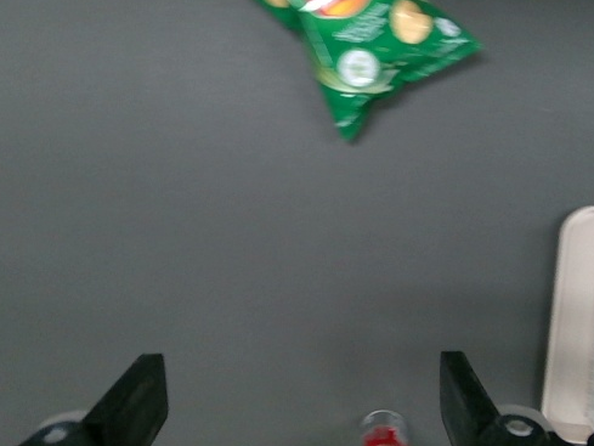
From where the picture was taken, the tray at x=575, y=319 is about 50 centimeters away.
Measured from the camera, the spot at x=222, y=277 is 56 centimeters away.
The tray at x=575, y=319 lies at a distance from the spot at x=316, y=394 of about 31 centimeters.
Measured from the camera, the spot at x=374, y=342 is 54 centimeters away.
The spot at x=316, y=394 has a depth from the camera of 56 centimeters.
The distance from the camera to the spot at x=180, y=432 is 59 centimeters.
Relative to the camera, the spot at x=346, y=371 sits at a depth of 55 centimeters.
